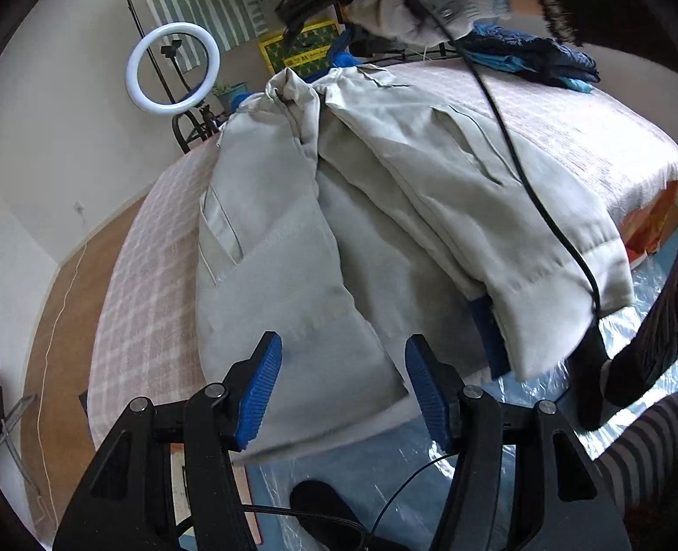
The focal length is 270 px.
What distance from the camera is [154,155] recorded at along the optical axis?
1.24 m

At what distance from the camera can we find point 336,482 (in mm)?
325

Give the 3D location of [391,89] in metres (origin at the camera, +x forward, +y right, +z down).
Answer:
(0.306, 0.073, -0.259)

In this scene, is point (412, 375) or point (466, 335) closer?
point (412, 375)

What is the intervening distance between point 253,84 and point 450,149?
131.5 centimetres

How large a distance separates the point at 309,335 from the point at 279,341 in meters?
0.01

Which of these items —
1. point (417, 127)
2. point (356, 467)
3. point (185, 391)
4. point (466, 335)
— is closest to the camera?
point (466, 335)

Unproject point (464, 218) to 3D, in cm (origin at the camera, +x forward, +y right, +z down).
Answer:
(14.5, 7.4, -3.3)

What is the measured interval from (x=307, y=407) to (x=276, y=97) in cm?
40.7

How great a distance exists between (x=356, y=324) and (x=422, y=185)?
0.10 meters

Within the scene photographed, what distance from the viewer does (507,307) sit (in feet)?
0.37

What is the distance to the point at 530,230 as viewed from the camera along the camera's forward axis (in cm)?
12.4

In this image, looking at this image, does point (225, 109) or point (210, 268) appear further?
point (225, 109)

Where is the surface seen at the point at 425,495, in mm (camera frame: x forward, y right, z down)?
(279, 125, 319)

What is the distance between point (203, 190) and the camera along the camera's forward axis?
1.140 ft

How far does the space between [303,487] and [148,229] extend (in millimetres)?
473

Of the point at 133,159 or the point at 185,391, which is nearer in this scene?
the point at 185,391

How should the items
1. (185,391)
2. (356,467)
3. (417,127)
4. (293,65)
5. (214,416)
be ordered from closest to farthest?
(214,416)
(185,391)
(417,127)
(356,467)
(293,65)

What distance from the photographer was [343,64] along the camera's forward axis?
40.4cm

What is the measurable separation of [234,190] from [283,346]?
15.2cm

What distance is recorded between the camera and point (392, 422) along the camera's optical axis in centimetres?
13.1

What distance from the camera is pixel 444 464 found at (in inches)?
11.90

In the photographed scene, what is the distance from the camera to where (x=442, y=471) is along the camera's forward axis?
295 millimetres
